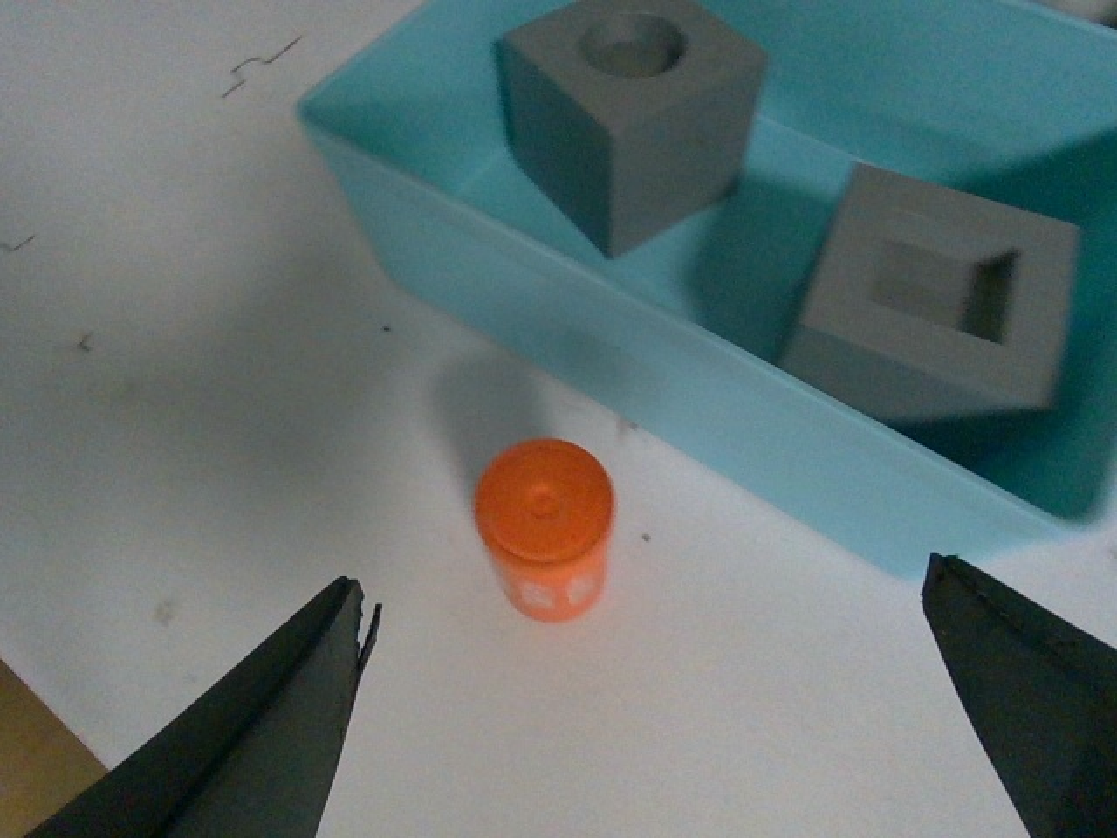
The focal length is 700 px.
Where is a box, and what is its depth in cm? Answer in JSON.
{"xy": [986, 100], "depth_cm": 33.7}
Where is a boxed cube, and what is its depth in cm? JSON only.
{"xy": [630, 95], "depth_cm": 30.8}
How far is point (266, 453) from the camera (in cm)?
32.7
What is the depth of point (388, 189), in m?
0.274
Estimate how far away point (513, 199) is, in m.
0.389
